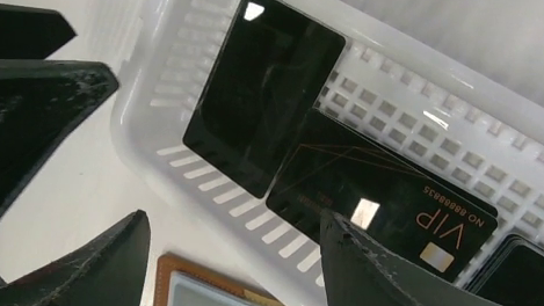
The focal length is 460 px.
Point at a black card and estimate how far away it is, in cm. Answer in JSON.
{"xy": [340, 170], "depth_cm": 19.8}
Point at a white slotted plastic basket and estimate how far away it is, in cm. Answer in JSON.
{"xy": [456, 122], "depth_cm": 17.5}
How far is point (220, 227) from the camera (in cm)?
19.2
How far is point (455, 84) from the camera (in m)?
0.174
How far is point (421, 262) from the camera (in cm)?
18.7
